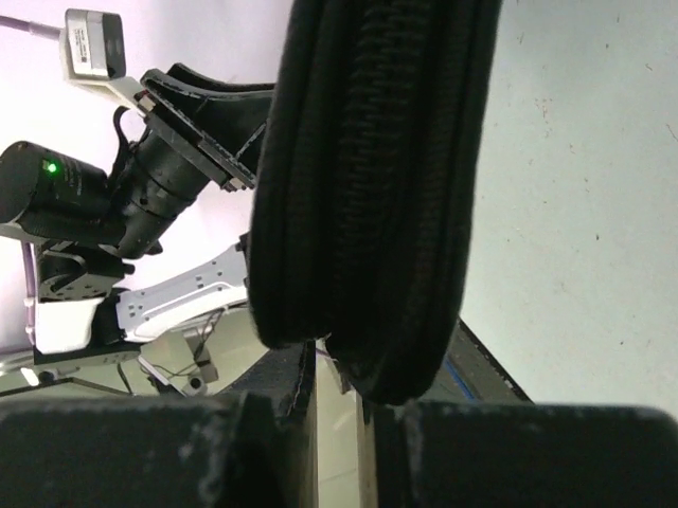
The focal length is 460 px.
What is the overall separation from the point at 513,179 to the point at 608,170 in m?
0.071

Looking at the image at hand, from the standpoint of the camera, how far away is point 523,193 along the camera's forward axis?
0.258 meters

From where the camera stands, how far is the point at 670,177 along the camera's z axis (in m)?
0.170

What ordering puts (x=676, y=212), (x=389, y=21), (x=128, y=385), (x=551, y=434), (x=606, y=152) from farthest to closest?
(x=128, y=385) > (x=606, y=152) > (x=676, y=212) > (x=389, y=21) > (x=551, y=434)

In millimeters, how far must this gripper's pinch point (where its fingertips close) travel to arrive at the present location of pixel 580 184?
141

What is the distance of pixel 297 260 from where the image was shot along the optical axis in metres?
0.074

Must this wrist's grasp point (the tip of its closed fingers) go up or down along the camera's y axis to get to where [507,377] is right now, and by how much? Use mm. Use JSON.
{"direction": "down", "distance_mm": 71}

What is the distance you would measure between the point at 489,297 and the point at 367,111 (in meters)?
0.278

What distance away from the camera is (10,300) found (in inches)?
30.30

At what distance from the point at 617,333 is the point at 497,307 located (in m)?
0.106

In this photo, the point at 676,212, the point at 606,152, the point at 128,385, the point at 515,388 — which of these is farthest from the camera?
the point at 128,385

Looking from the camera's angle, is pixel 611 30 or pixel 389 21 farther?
pixel 611 30

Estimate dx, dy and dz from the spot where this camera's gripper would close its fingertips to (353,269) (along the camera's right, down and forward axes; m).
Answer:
(0.002, -0.015, -0.073)

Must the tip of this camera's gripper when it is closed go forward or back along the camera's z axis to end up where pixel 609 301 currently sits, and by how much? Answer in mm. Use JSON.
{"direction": "forward", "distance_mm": 65}

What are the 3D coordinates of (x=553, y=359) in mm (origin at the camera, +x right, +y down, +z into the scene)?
(128, 63, 269)

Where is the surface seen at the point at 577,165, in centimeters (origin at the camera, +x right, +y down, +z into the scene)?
(11.3, -4.2, 21.3)

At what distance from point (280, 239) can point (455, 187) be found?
0.029 metres

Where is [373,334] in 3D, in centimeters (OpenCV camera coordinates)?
(0.6, 1.4, 7.6)

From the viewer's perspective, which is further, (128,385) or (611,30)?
(128,385)

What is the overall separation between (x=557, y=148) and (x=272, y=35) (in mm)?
626

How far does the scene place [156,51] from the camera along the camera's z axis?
2.262 feet

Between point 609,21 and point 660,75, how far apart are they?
0.107 ft

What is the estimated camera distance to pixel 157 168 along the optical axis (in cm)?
34.9

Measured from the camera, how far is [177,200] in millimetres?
367

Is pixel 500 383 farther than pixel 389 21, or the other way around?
pixel 500 383

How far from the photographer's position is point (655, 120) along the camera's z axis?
0.558 feet

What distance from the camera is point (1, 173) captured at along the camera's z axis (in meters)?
0.315
